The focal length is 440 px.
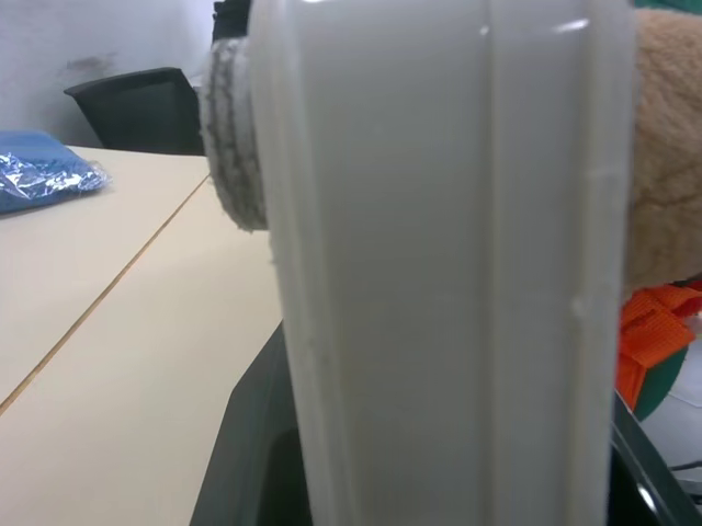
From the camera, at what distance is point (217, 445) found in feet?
0.202

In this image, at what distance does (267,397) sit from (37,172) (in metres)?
0.498

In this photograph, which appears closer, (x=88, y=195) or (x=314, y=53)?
(x=314, y=53)

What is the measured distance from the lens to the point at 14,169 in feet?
1.406

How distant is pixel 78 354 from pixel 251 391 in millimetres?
288

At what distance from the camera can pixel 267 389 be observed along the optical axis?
0.066 m

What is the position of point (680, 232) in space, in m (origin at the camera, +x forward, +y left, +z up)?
(0.061, -0.047, 0.005)

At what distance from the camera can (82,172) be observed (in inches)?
18.41

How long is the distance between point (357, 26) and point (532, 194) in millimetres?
30

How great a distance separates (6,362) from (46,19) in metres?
0.808

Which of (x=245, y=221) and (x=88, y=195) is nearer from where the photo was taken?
(x=245, y=221)

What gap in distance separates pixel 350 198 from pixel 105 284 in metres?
0.360

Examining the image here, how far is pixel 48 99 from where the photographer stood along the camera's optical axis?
81.3 centimetres

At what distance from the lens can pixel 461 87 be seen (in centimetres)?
5.2

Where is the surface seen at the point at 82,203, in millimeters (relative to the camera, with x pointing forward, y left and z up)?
(452, 283, 65)

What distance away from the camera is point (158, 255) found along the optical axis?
0.392 meters

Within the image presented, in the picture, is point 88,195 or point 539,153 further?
point 88,195

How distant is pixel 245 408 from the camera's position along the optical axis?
6.5 centimetres

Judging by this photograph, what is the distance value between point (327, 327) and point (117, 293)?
1.123 feet

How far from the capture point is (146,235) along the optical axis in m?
0.418

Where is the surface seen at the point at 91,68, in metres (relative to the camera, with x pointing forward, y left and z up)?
(0.846, 0.514, 0.390)
